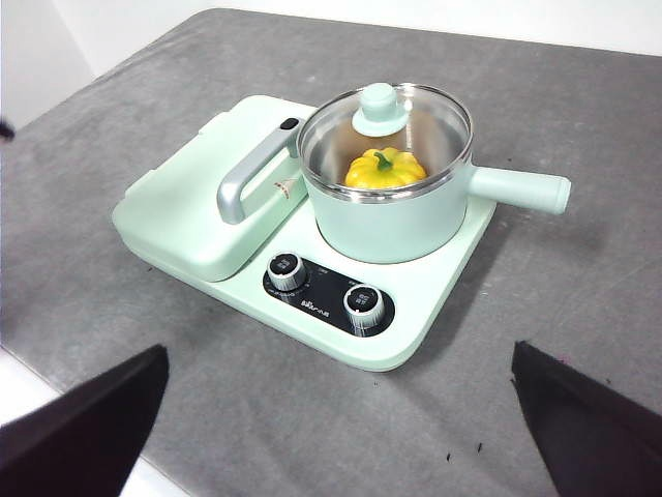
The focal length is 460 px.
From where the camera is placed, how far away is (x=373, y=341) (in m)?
0.387

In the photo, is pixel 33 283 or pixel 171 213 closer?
pixel 171 213

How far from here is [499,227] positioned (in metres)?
0.519

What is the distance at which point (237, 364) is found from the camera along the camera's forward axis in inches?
17.91

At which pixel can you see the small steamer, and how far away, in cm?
[388, 222], 39.5 cm

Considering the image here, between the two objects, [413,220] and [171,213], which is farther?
[171,213]

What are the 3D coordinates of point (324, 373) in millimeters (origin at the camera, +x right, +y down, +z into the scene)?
(-14, 118, 435)

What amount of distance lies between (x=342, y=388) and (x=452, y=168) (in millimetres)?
216

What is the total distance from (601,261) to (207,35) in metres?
0.869

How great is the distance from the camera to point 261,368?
0.448 meters

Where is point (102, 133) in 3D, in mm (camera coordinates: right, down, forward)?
(-393, -189, 780)

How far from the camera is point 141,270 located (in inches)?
22.00

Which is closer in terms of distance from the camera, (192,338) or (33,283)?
(192,338)

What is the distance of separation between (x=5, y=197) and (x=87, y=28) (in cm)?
96.5

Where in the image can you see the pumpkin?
[385, 169]

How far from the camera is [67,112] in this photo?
2.780 ft

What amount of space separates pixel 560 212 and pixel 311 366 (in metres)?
0.256

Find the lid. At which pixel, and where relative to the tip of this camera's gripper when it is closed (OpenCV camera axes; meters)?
(385, 128), offset (0.038, -0.131, 0.277)

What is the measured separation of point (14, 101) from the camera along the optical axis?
1.364 metres

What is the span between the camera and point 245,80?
82.8cm
